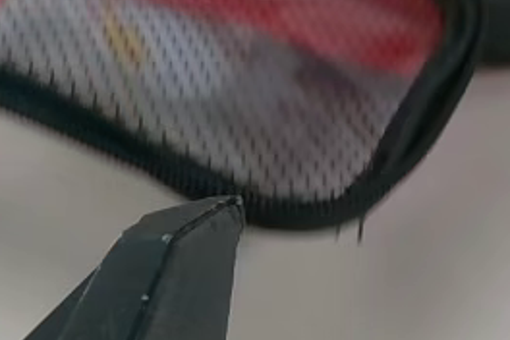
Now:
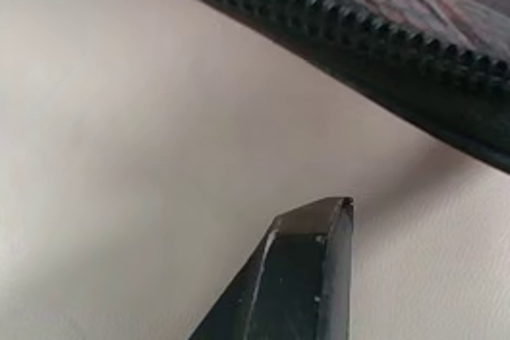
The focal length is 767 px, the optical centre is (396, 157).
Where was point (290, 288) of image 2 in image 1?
on the gripper
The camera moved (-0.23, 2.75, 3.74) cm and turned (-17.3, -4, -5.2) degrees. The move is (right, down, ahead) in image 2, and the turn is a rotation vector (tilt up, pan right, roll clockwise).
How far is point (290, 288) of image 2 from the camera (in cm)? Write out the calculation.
Match in image 1: it moves with the camera, so can't triangulate
Depth ≈ 7.3 cm
